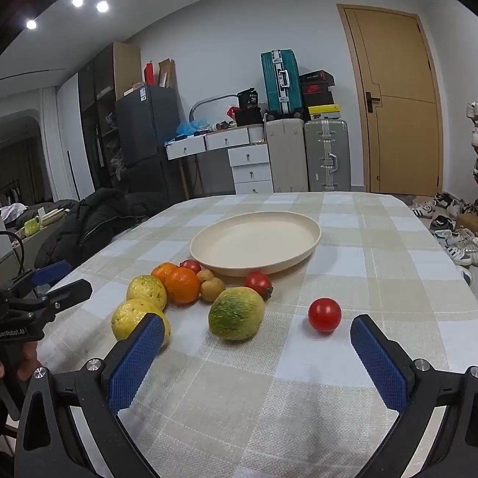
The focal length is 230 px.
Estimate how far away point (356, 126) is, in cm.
178.5
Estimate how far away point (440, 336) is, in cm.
14.7
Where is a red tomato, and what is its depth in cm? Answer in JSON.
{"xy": [323, 312], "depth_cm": 17.7}
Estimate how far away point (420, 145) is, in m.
1.66
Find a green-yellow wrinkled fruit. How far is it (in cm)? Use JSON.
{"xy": [235, 316], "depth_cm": 17.3}
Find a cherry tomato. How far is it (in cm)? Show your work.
Pixel: (256, 281)
Opposite edges: (248, 275), (272, 292)
Span in pixels = √((272 − 248)² + (292 − 275)²) = 29 px
Physical span ≈ 3.1 cm
Depth = focal length × physical span / span in pixels = 230 × 3.1 / 29 = 24.6 cm
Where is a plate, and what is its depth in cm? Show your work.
Pixel: (266, 241)
Opposite edges: (190, 250), (320, 237)
Span in pixels = √((320 − 190)² + (250 − 237)²) = 131 px
Physical span ≈ 19.0 cm
Depth = focal length × physical span / span in pixels = 230 × 19.0 / 131 = 33.4 cm
